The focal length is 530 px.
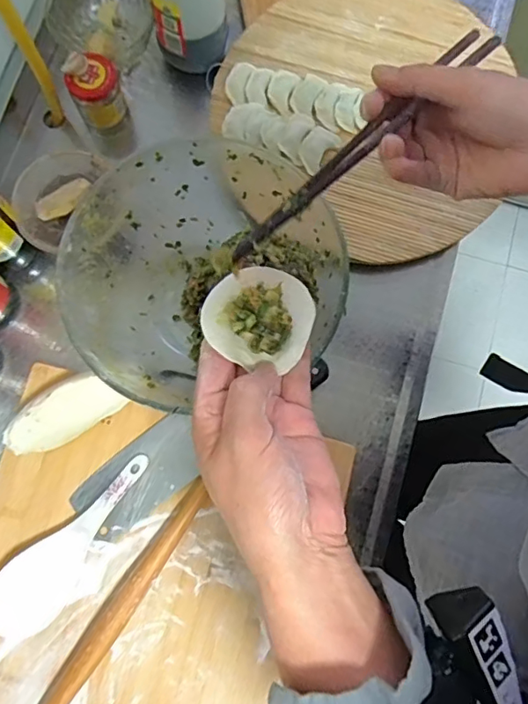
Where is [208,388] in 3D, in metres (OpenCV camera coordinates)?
(-0.031, 0.020, 0.294)

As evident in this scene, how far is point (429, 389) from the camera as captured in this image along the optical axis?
1403mm

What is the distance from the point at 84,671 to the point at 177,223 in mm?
457

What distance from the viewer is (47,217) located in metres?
0.543

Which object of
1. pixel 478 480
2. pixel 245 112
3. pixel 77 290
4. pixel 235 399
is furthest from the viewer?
pixel 245 112

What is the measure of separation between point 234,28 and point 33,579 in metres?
0.676

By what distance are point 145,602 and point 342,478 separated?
0.236 metres

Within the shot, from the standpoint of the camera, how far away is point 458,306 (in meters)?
1.486

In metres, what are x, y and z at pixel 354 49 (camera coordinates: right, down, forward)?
(0.111, -0.371, 0.654)

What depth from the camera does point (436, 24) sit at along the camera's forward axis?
2.143ft

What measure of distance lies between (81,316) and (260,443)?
0.311 meters

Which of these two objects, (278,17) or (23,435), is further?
(278,17)

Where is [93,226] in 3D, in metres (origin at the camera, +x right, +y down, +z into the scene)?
(-0.168, -0.123, 0.524)

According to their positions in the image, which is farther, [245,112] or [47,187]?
[245,112]

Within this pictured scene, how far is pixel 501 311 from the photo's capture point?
4.818ft

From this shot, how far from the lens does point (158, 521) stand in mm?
546

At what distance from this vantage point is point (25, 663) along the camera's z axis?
20.54 inches

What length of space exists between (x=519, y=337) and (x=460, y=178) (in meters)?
1.240

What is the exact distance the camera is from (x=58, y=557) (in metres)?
0.522

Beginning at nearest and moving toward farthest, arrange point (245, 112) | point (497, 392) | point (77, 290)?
point (77, 290), point (245, 112), point (497, 392)

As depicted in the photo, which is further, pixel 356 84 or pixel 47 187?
pixel 356 84

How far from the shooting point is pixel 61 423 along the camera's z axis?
21.12 inches

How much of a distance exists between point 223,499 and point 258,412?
1.82 inches
